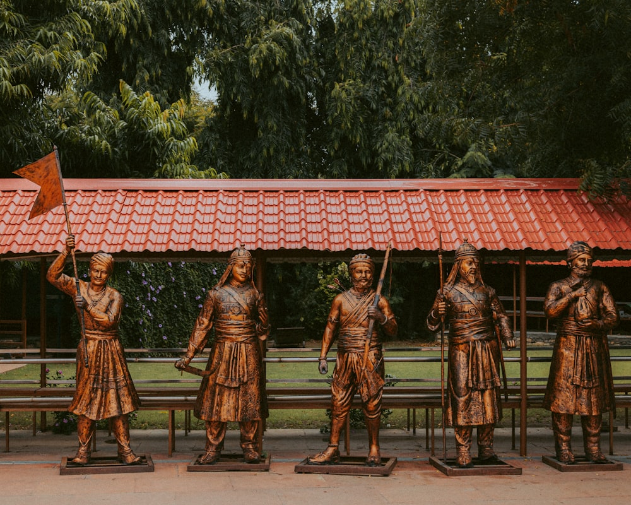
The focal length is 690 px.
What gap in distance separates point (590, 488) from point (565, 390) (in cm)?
101

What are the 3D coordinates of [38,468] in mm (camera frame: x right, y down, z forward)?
(-2876, 2240, 7207)

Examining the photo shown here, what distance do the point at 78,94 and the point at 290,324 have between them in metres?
9.06

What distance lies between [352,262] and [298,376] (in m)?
8.39

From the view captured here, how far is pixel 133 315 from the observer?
17.2 metres

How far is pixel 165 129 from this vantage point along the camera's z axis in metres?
13.4

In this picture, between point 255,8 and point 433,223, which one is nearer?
point 433,223

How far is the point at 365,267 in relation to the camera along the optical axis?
706 cm

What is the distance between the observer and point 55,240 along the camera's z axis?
740 cm

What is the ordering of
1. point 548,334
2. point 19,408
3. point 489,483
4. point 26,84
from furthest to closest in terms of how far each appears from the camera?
1. point 548,334
2. point 26,84
3. point 19,408
4. point 489,483

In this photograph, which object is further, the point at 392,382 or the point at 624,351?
the point at 624,351

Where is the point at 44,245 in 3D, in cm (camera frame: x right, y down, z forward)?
(-286, -8, 731)

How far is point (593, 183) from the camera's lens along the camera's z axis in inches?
310

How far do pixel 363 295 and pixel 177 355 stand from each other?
476 inches

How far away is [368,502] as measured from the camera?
19.5 feet

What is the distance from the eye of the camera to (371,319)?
6805 millimetres

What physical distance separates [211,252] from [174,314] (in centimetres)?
1142

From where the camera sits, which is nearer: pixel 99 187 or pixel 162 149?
pixel 99 187

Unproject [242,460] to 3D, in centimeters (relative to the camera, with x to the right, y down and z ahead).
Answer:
(-75, 213, 711)

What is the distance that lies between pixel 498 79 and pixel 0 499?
29.3 feet

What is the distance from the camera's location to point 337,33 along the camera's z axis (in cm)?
1906

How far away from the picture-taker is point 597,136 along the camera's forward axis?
954cm

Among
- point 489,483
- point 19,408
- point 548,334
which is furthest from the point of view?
point 548,334
